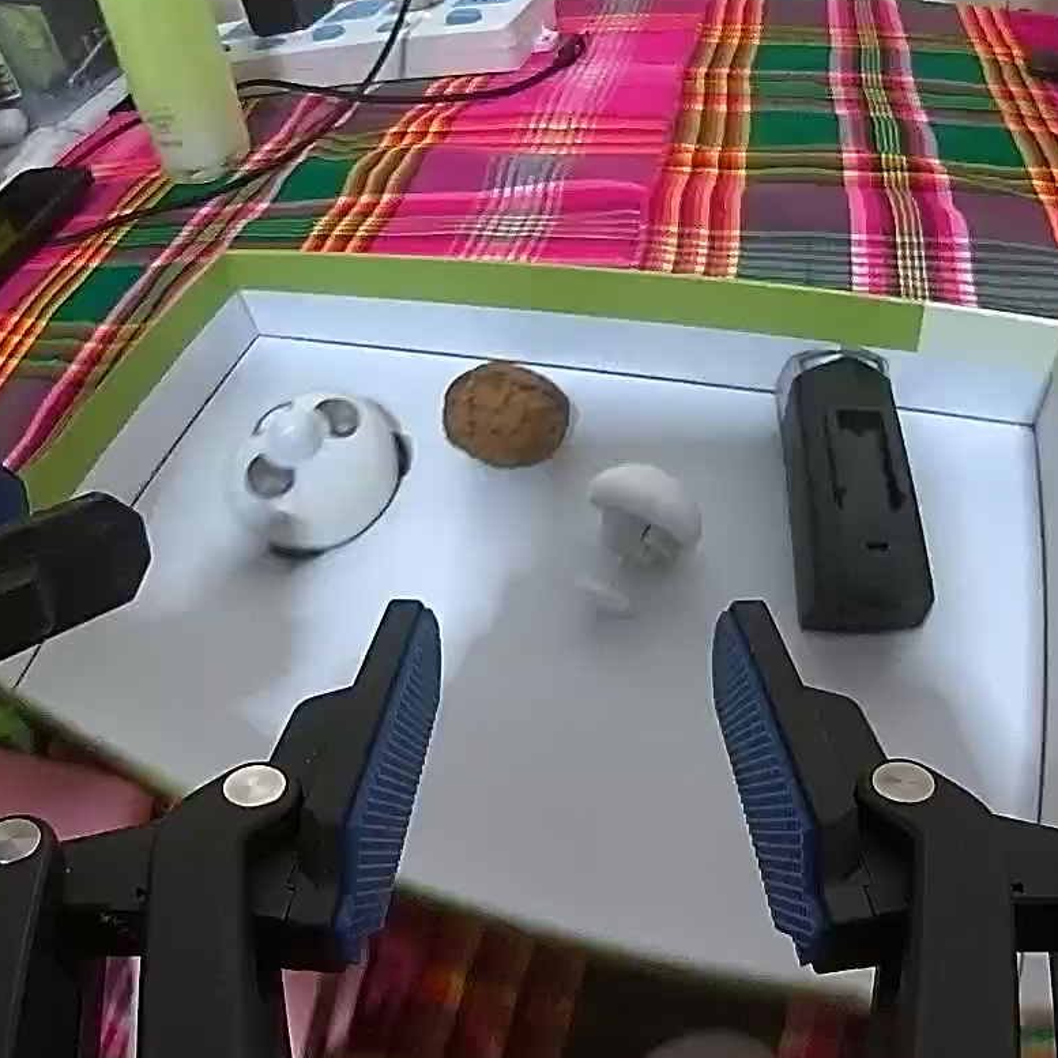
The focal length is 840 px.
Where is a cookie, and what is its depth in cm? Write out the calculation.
Location: (509, 418)
Opposite edges: (449, 386), (561, 442)
Apparent size = sqrt((561 - 449)**2 + (442 - 386)**2) = 125 px
Physical size ~ 2.9 cm
Distance from the camera = focal length * physical size / apparent size = 840 * 2.9 / 125 = 19.5 cm
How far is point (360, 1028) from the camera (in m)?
0.12
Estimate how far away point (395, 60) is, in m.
0.39
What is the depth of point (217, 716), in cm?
16.8
